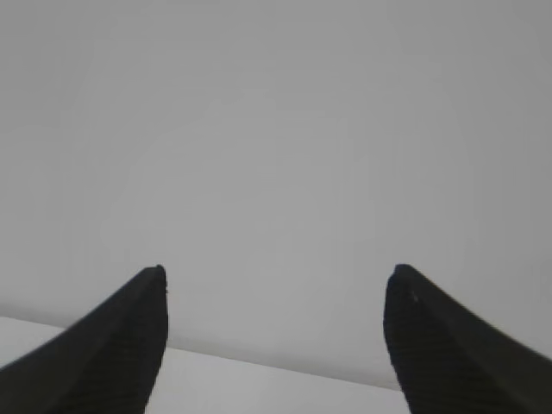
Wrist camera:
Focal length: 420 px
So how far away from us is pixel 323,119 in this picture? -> About 38.1 centimetres
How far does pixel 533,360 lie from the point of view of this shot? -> About 7.4 centimetres
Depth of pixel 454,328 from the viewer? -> About 8.5 centimetres
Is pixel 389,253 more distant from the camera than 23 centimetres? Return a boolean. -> True
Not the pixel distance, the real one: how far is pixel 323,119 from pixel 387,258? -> About 15.3 centimetres
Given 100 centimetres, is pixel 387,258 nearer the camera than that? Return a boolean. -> True
